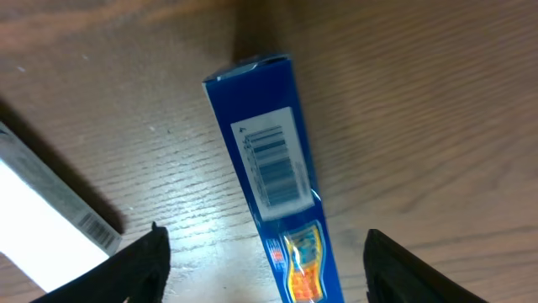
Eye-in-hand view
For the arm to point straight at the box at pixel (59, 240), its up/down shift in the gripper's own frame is 52mm down.
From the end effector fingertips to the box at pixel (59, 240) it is 153mm.
